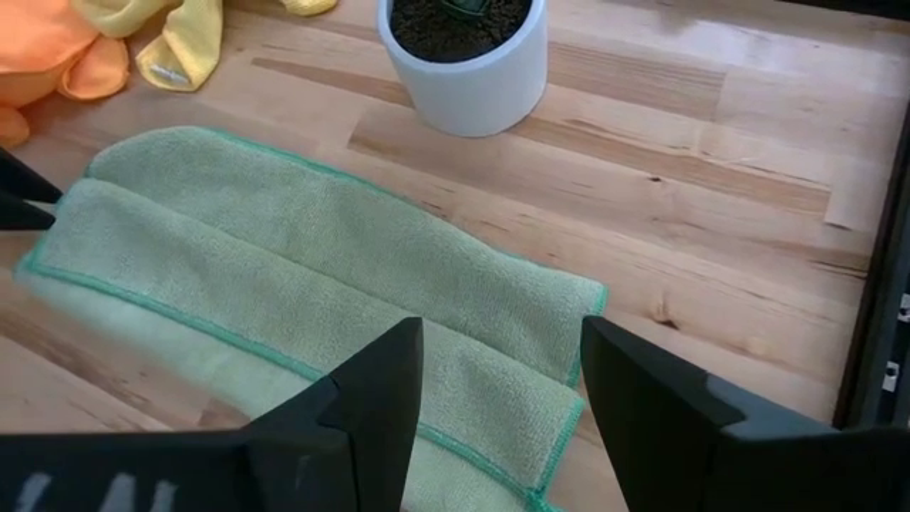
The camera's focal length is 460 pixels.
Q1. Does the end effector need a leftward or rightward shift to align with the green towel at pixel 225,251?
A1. left

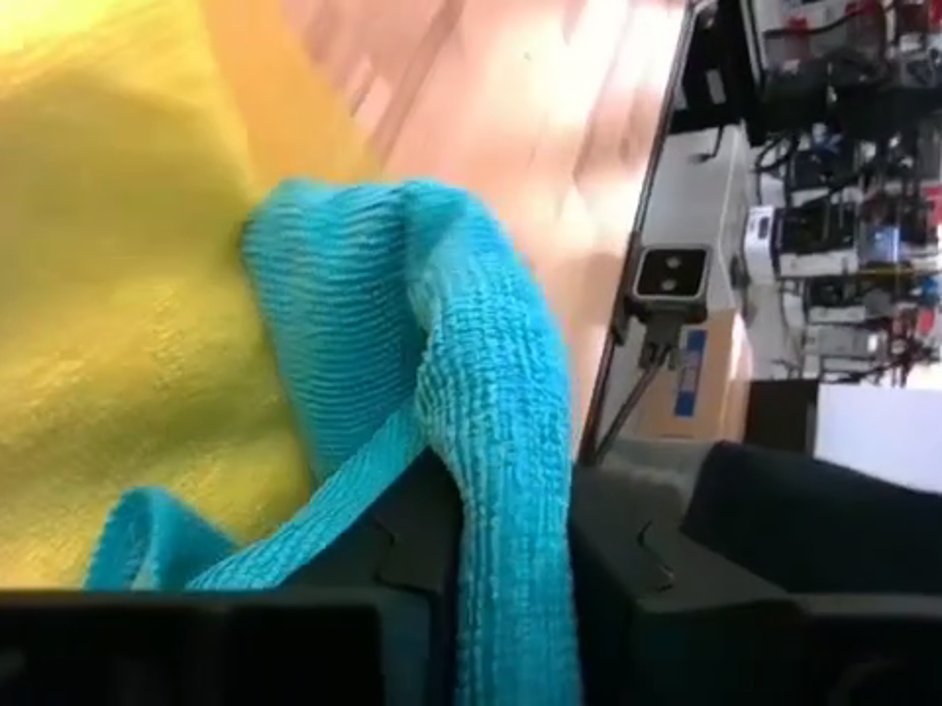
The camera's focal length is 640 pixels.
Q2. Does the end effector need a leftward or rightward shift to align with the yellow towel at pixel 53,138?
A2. left

